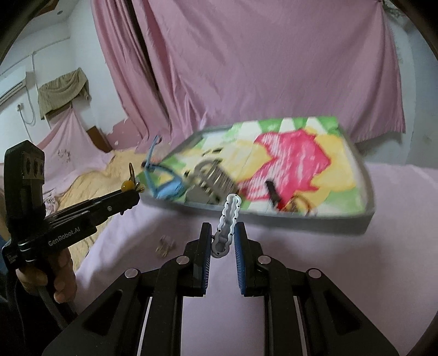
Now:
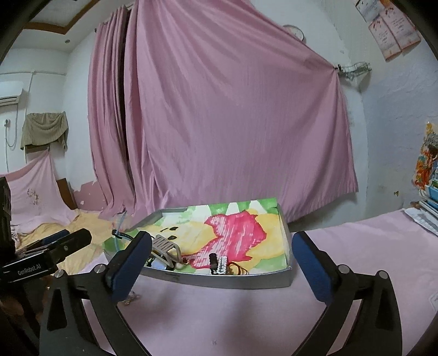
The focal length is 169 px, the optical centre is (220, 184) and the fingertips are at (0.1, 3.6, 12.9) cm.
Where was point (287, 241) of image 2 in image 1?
[359, 170]
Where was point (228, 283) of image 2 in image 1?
[296, 226]
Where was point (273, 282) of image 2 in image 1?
[349, 228]
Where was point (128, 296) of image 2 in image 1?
[166, 245]
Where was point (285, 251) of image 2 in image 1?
[357, 184]
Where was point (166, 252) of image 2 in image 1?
[212, 181]
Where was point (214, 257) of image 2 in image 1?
[272, 187]
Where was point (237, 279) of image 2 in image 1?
[307, 222]
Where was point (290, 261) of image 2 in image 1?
[370, 202]
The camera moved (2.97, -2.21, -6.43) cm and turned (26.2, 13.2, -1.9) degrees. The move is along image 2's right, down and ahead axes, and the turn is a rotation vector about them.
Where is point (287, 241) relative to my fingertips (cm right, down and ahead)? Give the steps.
Match in image 1: (359, 170)
Lens distortion: too large to triangulate
Estimated depth ≈ 25.8 cm
Right of the camera ≈ 11.3 cm
Down from the camera ≈ 9.5 cm
Offset = (right, down, depth) − fingertips = (11.3, 9.5, 25.8) − (0.1, 3.6, 12.9) = (11.2, 5.9, 12.9) cm
Is that point where the fingertips would close? no
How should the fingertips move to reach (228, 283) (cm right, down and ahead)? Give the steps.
Match in image 1: (296, 226)
Lens distortion: too large to triangulate
Estimated depth ≈ 19.7 cm
Right of the camera ≈ 1.0 cm
Down from the camera ≈ 13.2 cm
Offset = (right, down, depth) − fingertips = (1.0, 13.2, 19.7) − (0.1, 3.6, 12.9) = (0.9, 9.6, 6.8) cm
Is that point where the fingertips would close? no
